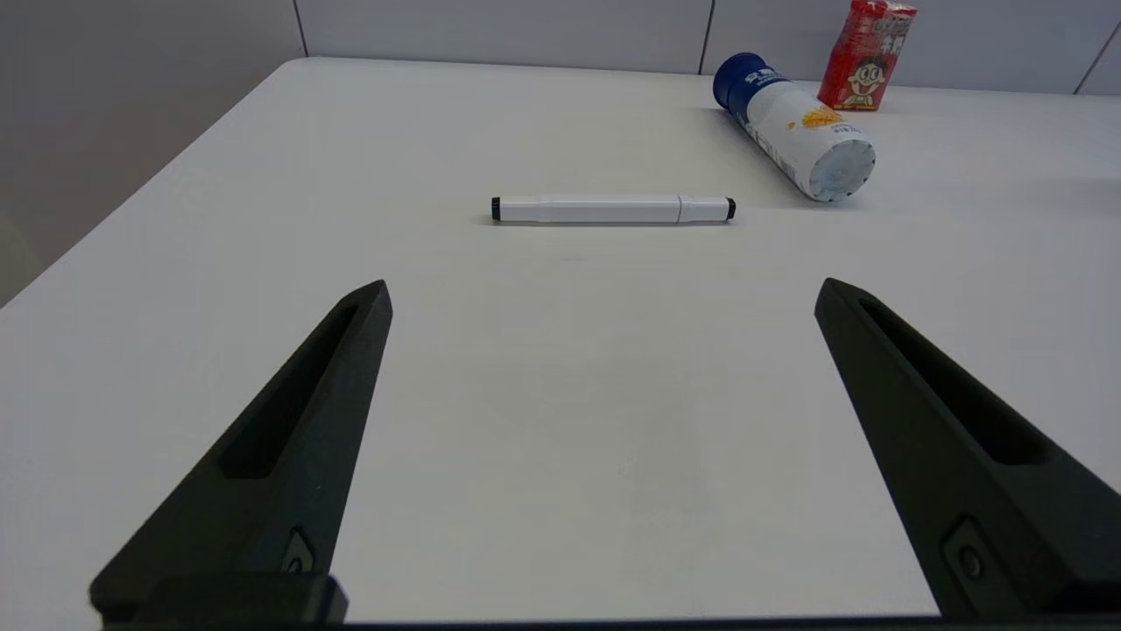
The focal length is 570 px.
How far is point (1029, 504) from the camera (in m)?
0.07
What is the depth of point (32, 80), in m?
0.57
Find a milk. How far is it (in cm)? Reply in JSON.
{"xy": [866, 54], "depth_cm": 49.1}
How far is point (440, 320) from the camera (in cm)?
27.1
